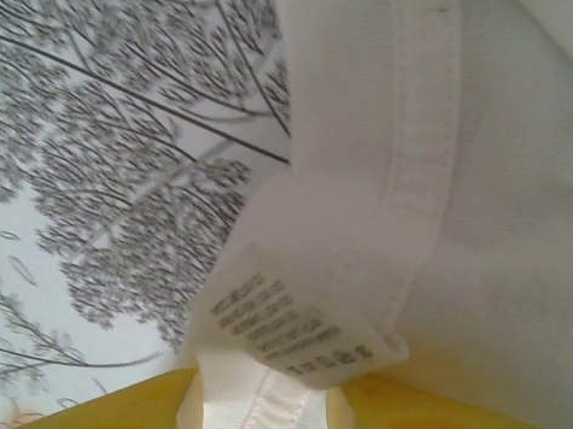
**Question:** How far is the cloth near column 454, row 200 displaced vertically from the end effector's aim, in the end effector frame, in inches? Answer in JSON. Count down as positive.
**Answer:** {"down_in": -1.5}

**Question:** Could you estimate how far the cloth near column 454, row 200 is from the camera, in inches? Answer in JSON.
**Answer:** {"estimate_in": 3.2}

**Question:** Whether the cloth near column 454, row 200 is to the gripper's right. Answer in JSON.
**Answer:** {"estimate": true}

